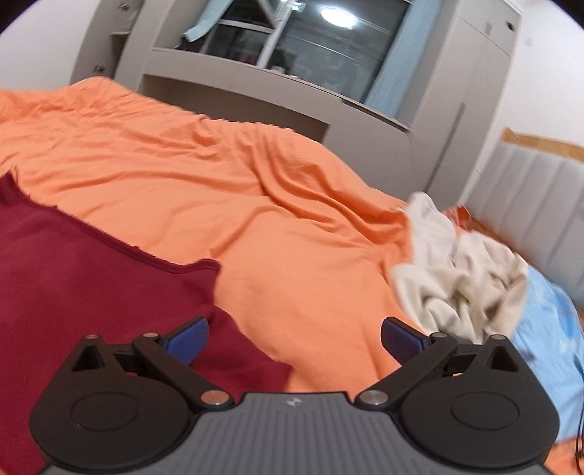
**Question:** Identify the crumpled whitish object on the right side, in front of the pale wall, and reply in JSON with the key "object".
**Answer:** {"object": "crumpled whitish cloth"}

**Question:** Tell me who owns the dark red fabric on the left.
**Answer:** I can't tell who owns it from the photo.

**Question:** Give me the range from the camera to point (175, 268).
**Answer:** Around 0.257 m.

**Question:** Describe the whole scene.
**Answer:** A wide orange cloth covers a bed-like surface, with a dark red piece of fabric lying on it at the left and a crumpled whitish cloth at the right. A pale wall and a dark window with light curtains are in the background. Two black gripper fingers with bluish-grey pads reach in from the bottom edge.

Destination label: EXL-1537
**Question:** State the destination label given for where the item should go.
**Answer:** EXL-1537

